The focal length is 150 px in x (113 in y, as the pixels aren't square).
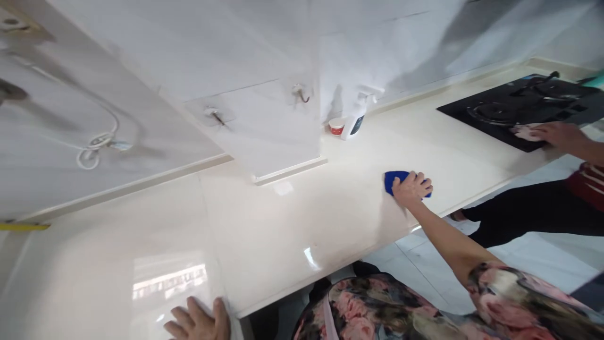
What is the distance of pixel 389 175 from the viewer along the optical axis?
0.548 meters

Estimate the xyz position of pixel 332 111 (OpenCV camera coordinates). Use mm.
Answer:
(103, -312, 621)

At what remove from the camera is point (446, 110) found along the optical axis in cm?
75.1

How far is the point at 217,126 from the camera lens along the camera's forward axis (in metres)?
0.286

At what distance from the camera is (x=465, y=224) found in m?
1.151

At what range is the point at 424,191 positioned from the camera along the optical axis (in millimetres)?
484

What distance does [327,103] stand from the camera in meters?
0.573

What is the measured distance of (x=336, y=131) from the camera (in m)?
0.658

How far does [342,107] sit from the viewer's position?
62.1cm

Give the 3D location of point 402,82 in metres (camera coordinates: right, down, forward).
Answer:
(0.397, -0.480, 0.637)

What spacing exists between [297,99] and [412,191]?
45.7 centimetres

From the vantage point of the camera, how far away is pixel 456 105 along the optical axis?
2.463 feet

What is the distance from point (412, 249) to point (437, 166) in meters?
0.952

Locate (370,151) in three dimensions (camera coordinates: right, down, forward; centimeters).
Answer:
(26.2, -9.8, 63.0)

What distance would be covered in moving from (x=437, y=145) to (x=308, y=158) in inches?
21.27
